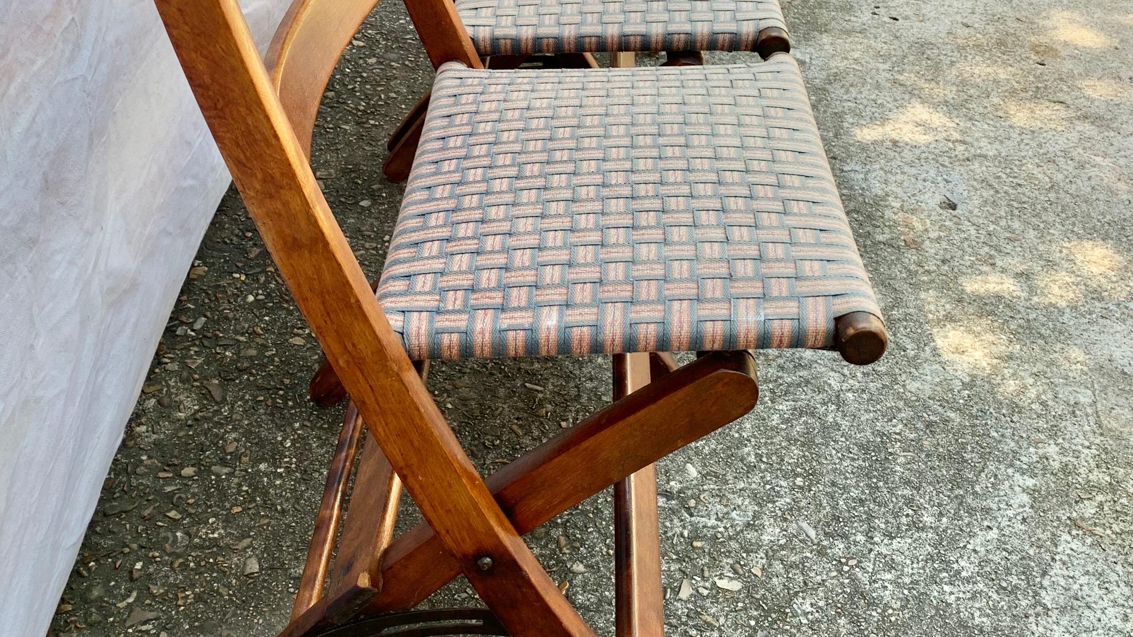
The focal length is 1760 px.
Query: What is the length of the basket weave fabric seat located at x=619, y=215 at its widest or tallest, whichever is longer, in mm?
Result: Approximately 347mm
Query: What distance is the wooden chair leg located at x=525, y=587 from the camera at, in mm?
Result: Approximately 1322mm
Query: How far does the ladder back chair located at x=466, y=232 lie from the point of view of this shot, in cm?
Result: Approximately 137.3cm
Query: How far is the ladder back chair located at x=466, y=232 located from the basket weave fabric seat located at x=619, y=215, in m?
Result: Approximately 0.121m
